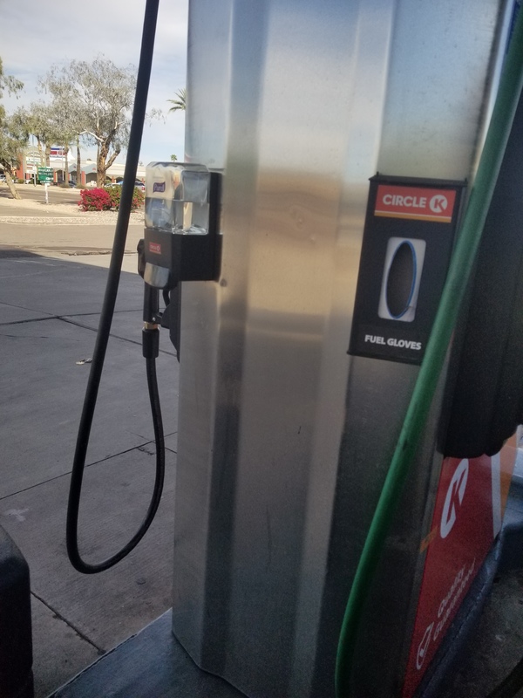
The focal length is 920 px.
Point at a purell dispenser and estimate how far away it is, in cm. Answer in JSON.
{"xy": [179, 224], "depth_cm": 182.5}
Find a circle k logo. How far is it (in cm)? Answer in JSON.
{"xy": [454, 498], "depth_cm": 199.6}
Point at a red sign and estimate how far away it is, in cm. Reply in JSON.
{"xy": [415, 203], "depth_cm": 161.1}
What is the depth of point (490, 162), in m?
1.50
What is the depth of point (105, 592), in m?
2.79
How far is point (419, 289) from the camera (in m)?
1.63
